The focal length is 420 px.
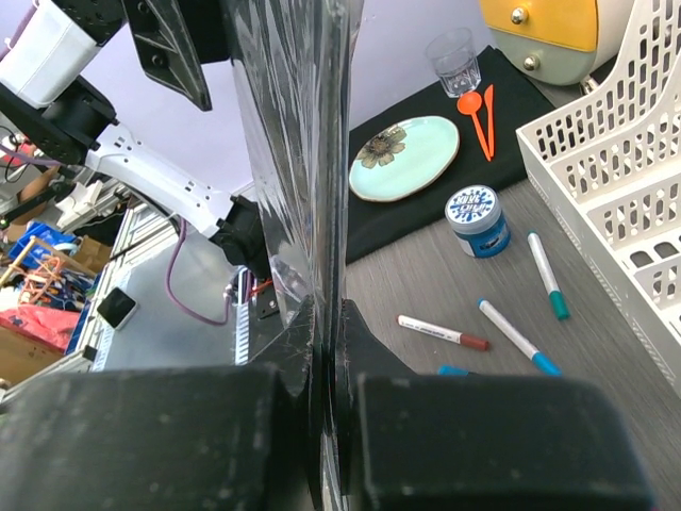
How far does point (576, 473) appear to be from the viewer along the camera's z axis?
29mm

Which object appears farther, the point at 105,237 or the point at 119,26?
the point at 105,237

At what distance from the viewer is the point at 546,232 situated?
0.51 metres

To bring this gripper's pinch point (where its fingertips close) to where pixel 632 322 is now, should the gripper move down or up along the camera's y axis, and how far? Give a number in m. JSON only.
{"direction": "down", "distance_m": 0.045}

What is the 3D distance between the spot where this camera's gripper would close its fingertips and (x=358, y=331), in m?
0.04

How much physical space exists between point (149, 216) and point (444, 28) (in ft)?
2.90

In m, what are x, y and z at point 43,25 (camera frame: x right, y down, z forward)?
(-0.277, -0.213, 0.383)

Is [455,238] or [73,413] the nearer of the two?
[73,413]

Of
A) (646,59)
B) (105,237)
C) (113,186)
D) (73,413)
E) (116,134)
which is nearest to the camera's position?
(73,413)

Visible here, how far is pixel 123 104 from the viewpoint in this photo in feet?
2.63

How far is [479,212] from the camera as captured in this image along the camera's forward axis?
19.45 inches

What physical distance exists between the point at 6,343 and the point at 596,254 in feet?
7.77

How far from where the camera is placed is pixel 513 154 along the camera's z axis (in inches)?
23.60

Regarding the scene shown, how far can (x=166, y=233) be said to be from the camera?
104.2 centimetres

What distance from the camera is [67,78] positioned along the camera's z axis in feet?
1.44

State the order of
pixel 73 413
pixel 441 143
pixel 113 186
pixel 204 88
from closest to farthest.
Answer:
pixel 73 413 → pixel 204 88 → pixel 441 143 → pixel 113 186

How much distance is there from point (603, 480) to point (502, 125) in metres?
0.70

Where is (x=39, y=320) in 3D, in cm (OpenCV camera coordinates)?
(-153.1, 33.4, 208.8)

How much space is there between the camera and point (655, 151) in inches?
18.16

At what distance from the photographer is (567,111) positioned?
50.3cm

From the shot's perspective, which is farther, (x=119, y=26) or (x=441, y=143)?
(x=441, y=143)

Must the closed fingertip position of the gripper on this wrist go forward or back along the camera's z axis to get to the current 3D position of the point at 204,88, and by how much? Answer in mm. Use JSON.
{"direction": "forward", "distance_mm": 89}

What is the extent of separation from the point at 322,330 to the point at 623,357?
1.331 feet

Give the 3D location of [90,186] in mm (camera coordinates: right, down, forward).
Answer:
(-883, -240, 1453)

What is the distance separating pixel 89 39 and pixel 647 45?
0.57 metres

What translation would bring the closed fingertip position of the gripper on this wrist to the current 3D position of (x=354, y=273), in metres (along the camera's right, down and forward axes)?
(0.022, 0.010, 0.488)

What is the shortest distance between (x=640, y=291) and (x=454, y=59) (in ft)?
1.72
